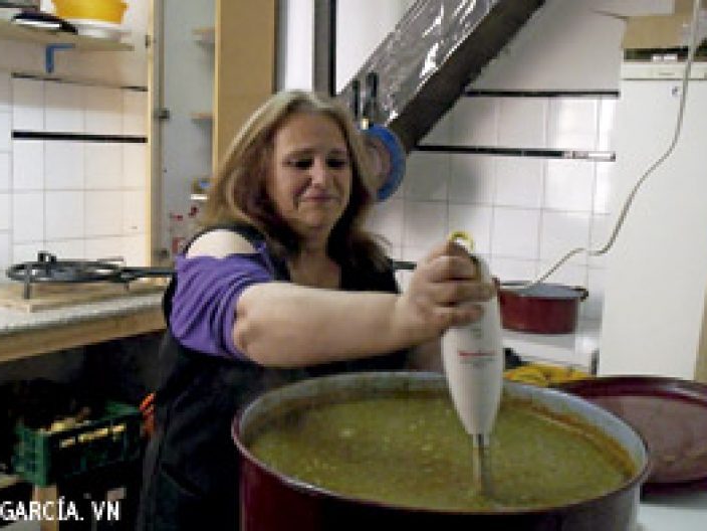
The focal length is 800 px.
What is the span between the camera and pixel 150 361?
121 inches

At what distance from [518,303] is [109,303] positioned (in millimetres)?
1336

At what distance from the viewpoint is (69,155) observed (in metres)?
3.07

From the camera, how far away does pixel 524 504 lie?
27.2 inches

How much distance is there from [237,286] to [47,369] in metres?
2.20

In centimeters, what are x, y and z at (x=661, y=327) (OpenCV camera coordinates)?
(87, 17, 226)

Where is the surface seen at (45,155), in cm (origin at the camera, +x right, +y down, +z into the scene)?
(-116, -41, 298)

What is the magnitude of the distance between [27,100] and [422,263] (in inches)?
102

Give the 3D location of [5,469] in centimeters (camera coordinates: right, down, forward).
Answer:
(-108, 63, 247)

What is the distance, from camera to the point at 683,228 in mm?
2205

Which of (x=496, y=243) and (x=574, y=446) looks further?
(x=496, y=243)

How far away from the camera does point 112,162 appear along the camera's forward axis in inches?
128

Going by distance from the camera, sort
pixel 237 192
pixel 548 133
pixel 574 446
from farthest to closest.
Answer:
pixel 548 133, pixel 237 192, pixel 574 446

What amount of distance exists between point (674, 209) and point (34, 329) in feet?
6.09

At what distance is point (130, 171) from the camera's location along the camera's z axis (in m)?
3.35

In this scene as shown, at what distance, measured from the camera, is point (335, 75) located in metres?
3.33

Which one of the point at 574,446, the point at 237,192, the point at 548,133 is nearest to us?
the point at 574,446

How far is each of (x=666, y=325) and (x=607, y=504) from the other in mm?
1788

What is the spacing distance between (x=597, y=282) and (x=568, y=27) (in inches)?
36.2

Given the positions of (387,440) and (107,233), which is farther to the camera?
(107,233)

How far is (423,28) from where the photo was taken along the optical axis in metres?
2.82

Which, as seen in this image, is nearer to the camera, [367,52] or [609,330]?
[609,330]

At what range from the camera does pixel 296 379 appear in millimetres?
1225
